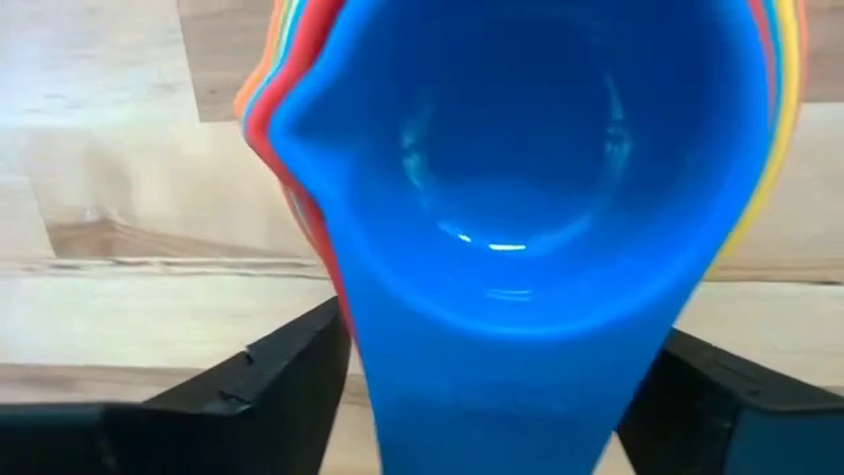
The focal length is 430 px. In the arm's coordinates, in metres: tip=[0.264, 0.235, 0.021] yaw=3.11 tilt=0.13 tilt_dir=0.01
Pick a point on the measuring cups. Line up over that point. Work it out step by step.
Measuring cups: at (528, 198)
Going straight down, the gripper lands at: (470, 311)
Error right in the image ~ 0.011 m
Error up in the image ~ 0.034 m
Image right, in the arm's axes = (cos(yaw), sin(yaw)) = (cos(3.11), sin(3.11)) = (-1.000, 0.032)
Image up, in the arm's axes = (-sin(yaw), cos(yaw)) = (-0.032, -1.000)
Move = error right * image right + error up * image up = 0.011 * (-1.000, 0.032) + 0.034 * (-0.032, -1.000) = (-0.012, -0.034) m
Goal = tip + move = (0.264, 0.235) + (-0.012, -0.034) = (0.252, 0.201) m
Length of the move = sqrt((-0.012)**2 + (-0.034)**2) = 0.036 m
Lined up to begin with (within 0.02 m)? 0.036 >= 0.02, so no
